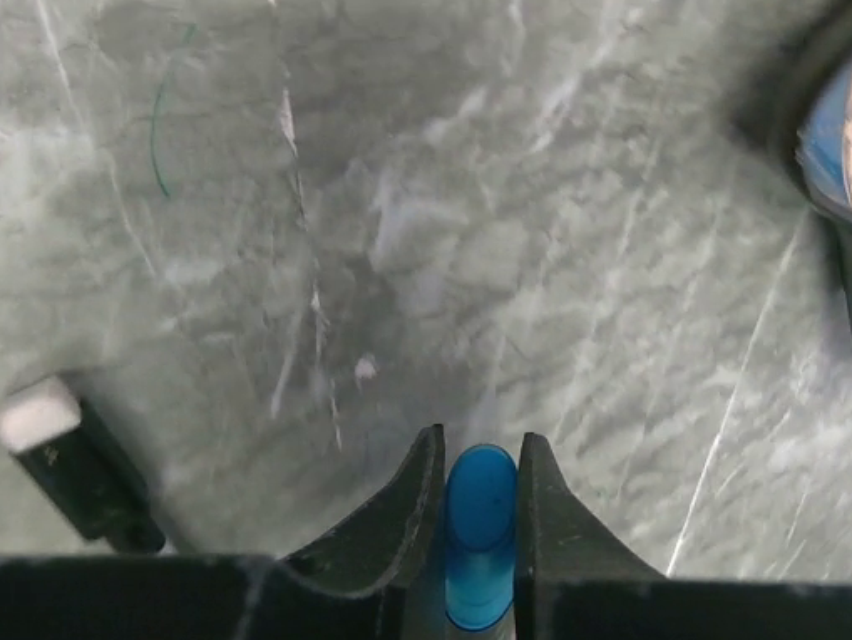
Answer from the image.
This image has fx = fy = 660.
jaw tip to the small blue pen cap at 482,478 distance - 2.4 centimetres
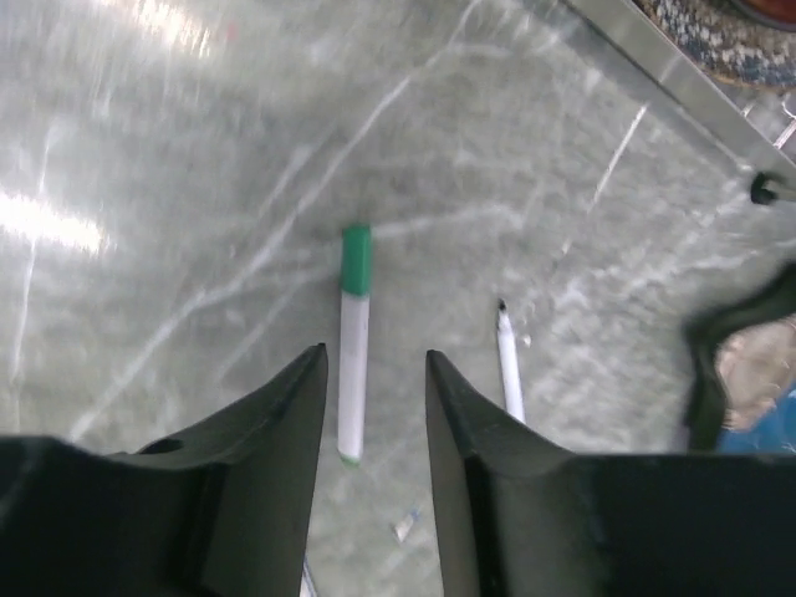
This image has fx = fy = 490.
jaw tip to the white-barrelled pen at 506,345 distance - 13.1 centimetres
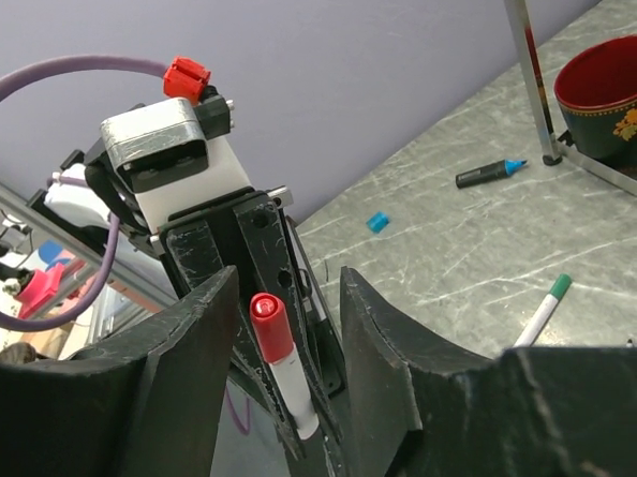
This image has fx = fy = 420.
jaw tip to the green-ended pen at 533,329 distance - 40.5 centimetres
